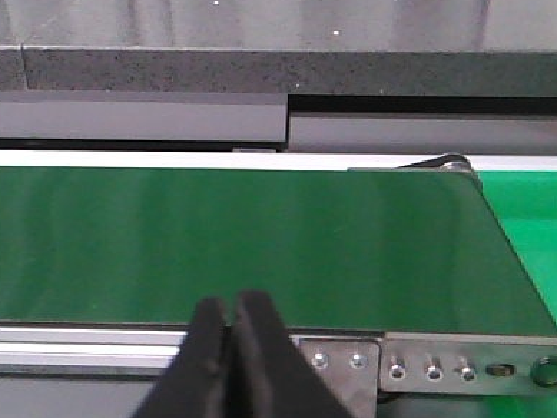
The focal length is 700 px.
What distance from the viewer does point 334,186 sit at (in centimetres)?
41.8

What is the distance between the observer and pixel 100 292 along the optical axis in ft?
1.057

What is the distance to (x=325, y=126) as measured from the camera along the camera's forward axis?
61.8 centimetres

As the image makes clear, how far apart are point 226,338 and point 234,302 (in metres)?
0.011

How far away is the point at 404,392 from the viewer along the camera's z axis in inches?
12.28

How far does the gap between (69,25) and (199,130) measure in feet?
0.523

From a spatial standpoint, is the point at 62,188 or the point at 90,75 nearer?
the point at 62,188

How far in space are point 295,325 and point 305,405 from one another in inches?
8.92

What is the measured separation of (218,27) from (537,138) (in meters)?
0.293

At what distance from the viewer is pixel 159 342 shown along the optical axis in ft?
1.000

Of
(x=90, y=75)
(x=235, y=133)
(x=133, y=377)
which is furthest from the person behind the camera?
(x=235, y=133)

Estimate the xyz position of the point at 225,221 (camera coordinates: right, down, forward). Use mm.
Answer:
(-29, 7, 381)

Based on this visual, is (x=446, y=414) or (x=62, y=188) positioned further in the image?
(x=62, y=188)

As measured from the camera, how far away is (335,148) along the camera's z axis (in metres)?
0.629

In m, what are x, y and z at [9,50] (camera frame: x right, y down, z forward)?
(-0.223, -0.131, 0.564)

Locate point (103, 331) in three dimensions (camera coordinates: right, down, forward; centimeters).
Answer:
(-7.5, 5.2, 30.2)

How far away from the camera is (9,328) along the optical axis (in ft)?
0.989

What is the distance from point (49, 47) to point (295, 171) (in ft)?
0.866

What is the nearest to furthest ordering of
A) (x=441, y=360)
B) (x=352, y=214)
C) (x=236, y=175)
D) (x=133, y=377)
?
(x=441, y=360)
(x=133, y=377)
(x=352, y=214)
(x=236, y=175)

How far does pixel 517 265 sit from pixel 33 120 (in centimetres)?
42.7

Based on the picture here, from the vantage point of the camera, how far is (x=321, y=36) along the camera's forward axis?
0.608 metres

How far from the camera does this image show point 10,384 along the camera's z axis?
1.215 feet
